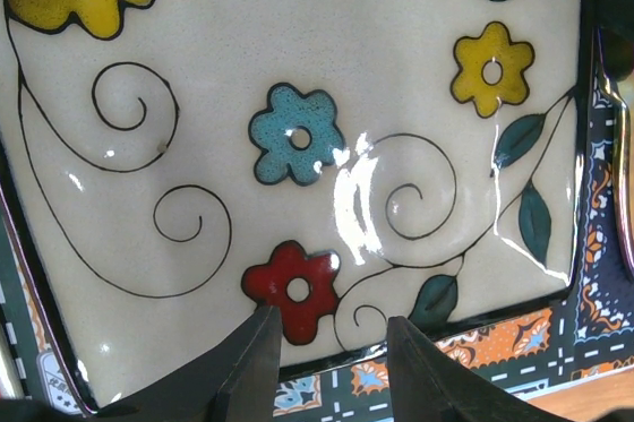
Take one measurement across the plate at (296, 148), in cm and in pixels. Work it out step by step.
Physical size ≈ 20.9 cm
Opposite edges: (16, 195), (576, 195)
Size in pixels = 576 − 16 = 560 px
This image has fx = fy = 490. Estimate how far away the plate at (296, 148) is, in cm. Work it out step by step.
Distance from the camera = focal length × physical size / size in pixels = 490 × 20.9 / 560 = 18.3 cm
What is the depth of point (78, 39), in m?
0.15
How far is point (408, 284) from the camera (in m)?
0.20
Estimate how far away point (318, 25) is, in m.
0.17
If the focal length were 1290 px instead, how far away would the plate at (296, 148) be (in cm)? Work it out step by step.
Distance from the camera = focal length × physical size / size in pixels = 1290 × 20.9 / 560 = 48.1 cm
